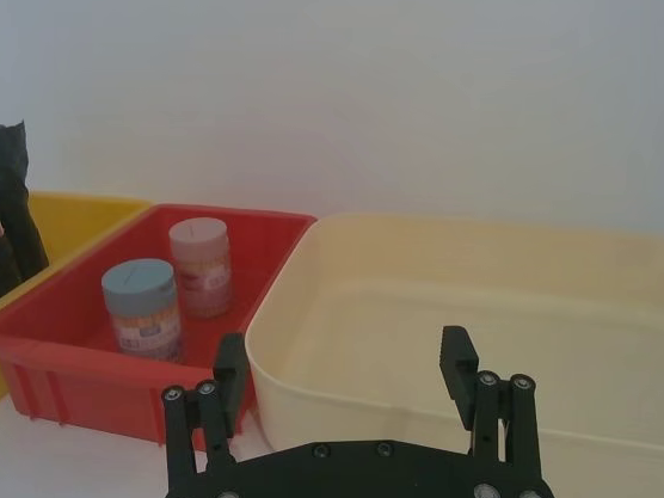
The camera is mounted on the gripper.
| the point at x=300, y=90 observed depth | 481 millimetres |
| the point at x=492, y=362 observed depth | 379 millimetres |
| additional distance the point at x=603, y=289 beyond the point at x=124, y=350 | 114 millimetres |
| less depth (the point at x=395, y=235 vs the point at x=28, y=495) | the point at x=28, y=495 |
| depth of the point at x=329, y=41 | 455 millimetres |
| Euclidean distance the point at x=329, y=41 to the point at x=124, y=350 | 335 millimetres |
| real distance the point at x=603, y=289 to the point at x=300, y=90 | 354 millimetres |
